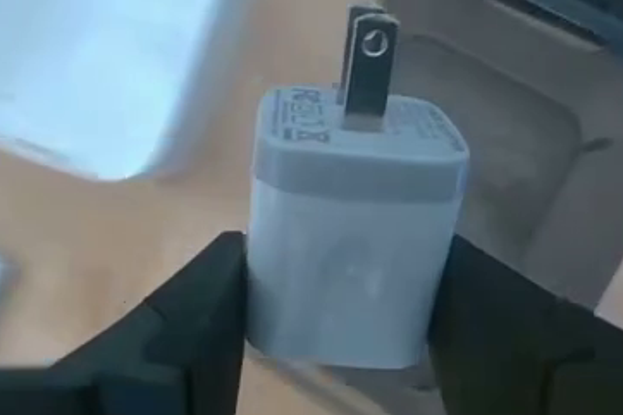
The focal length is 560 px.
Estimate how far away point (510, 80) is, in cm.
30.9
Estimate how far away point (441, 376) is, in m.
0.079
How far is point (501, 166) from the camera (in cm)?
30.4
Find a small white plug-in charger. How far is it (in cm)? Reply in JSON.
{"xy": [360, 162], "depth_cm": 8.1}
